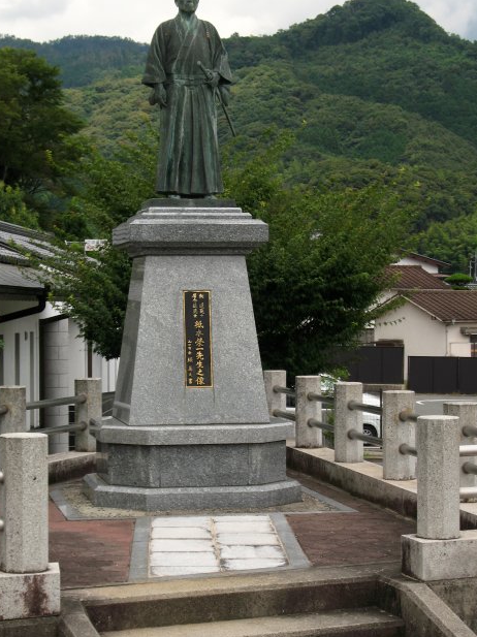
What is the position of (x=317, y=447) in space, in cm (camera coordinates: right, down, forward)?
(99, 162, 1315)

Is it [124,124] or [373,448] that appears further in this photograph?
[124,124]

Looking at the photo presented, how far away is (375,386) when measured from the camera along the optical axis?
41169 mm

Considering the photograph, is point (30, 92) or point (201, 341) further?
point (30, 92)

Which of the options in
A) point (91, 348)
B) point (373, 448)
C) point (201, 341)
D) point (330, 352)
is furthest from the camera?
point (373, 448)

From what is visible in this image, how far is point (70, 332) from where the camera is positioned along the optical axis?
22.9m

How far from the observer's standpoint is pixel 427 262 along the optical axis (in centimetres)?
6530

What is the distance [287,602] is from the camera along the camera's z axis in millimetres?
7009

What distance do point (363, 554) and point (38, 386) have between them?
13.2 m

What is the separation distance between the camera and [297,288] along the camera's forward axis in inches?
659

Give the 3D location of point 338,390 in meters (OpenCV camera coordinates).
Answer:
(1.11, 0.81, 11.71)

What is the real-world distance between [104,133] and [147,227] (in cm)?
4978

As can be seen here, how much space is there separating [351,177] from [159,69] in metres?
50.0

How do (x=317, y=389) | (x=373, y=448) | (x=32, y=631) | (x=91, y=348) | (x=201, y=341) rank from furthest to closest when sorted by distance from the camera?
(x=373, y=448) → (x=91, y=348) → (x=317, y=389) → (x=201, y=341) → (x=32, y=631)

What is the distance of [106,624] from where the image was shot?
21.5ft

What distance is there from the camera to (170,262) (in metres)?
10.4

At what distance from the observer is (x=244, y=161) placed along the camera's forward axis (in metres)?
24.5

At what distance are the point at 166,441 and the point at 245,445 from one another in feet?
2.57

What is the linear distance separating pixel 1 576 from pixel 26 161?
56.5m

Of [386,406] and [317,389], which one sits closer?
[386,406]

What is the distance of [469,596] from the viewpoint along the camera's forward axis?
7.17 m

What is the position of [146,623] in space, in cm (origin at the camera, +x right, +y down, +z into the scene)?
(-59, 195, 666)

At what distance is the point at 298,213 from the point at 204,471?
891 centimetres
